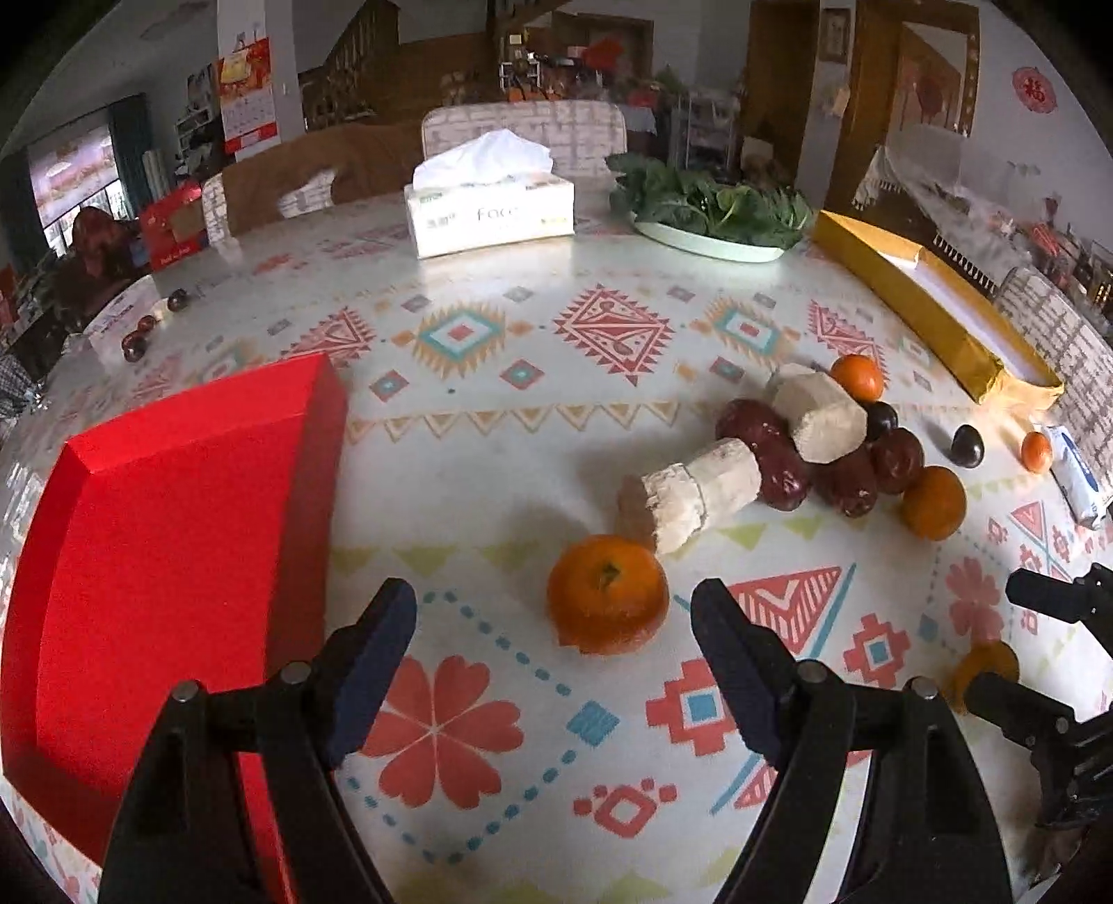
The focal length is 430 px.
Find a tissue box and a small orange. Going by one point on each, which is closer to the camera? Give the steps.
Tissue box: at (519, 208), depth ≈ 30.3 cm
Small orange: at (609, 588), depth ≈ 11.1 cm
Compare the depths: 11.1 < 30.3
Answer: small orange
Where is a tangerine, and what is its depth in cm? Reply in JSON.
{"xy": [860, 375], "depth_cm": 18.1}
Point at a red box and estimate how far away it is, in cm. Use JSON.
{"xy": [226, 538], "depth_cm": 14.5}
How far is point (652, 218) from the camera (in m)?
0.313
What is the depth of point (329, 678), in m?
0.073
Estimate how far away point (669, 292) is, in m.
0.275
